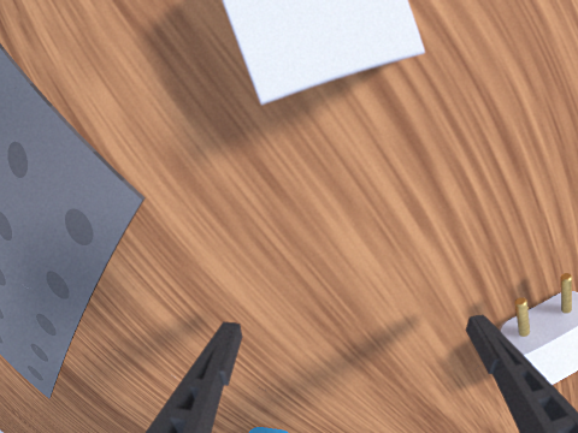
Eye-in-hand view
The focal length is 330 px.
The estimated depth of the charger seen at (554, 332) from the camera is 8.1 centimetres.
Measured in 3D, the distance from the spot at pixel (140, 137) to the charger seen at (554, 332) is 15.1 centimetres.
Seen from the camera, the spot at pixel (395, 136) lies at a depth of 8.2 centimetres.
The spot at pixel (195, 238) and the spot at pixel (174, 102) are 4.3 centimetres apart.
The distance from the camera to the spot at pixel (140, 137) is 9.1 centimetres.
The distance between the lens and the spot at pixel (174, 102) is 8.6 centimetres.
